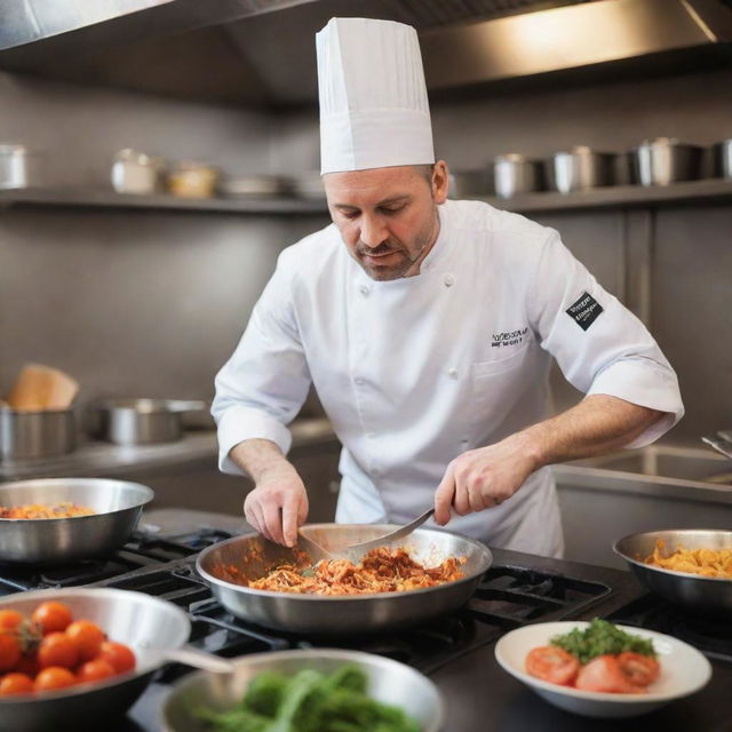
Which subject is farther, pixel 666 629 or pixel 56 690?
pixel 666 629

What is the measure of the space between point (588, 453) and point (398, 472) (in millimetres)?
546

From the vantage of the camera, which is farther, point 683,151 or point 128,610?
point 683,151

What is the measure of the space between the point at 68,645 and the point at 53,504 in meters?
0.99

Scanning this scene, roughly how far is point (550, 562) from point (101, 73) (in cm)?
287

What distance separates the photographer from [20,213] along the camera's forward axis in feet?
11.8

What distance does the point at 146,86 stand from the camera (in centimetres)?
398

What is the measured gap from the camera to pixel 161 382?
4141 mm

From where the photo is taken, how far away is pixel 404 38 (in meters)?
2.00

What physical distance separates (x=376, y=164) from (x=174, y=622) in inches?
40.8

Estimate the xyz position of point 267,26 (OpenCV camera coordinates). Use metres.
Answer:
(-0.41, -1.39, 3.92)

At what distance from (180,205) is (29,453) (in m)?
1.16

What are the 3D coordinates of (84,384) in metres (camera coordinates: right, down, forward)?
(-1.14, 0.08, 3.85)

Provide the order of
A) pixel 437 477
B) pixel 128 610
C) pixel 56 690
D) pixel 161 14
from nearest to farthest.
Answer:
pixel 56 690
pixel 128 610
pixel 437 477
pixel 161 14

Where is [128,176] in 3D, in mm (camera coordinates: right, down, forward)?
(-922, -735, 3701)

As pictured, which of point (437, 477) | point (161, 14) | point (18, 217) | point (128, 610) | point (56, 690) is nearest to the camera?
point (56, 690)

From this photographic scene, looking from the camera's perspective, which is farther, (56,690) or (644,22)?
(644,22)

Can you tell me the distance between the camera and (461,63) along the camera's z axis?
3.66 metres

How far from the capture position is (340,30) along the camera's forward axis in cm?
194

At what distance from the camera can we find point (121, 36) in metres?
3.16

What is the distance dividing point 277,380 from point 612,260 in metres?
1.90

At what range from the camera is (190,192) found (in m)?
3.91

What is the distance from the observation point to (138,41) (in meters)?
3.49
